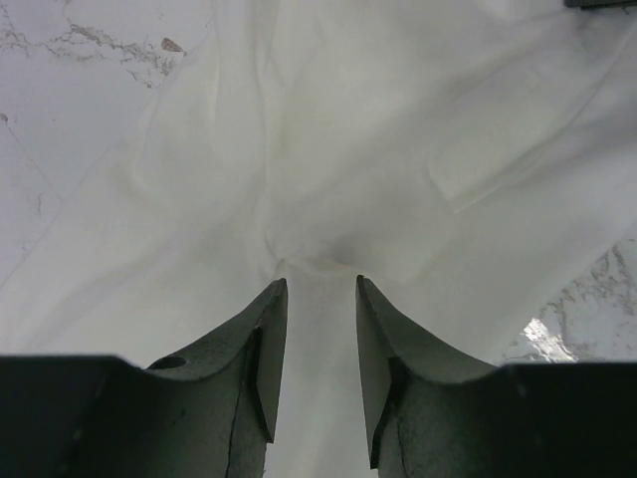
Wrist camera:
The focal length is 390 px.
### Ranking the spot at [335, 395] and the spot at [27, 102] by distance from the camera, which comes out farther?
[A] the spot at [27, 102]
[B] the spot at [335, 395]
A

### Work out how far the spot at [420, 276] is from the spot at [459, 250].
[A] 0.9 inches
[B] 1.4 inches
A

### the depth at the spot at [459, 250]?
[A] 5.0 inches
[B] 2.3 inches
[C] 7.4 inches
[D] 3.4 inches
C

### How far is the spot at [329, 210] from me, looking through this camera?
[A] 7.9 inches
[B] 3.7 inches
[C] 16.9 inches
A

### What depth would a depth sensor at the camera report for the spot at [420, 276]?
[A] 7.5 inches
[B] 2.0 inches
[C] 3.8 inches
A

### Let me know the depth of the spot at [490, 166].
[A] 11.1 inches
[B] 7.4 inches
B

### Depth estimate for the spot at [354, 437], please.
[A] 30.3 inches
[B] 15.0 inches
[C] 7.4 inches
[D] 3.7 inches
C

